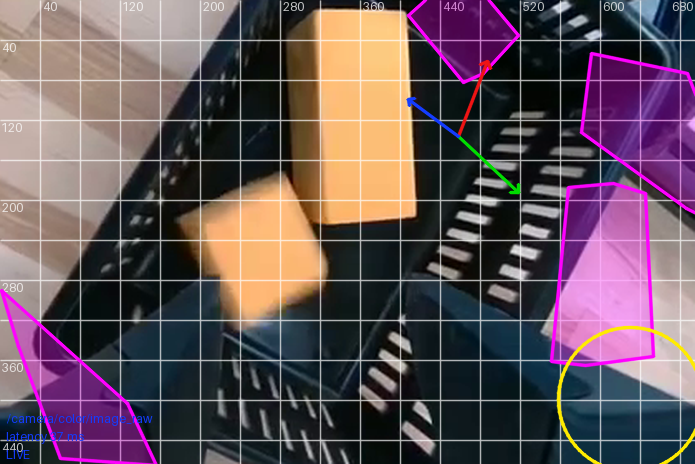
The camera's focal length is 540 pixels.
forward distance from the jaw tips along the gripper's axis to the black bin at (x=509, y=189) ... 7 cm
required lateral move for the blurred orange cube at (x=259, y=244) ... left
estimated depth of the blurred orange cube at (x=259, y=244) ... 15 cm
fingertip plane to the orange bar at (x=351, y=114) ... 6 cm
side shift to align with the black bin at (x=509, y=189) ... right by 7 cm
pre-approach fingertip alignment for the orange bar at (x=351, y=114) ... right by 1 cm, then up by 3 cm
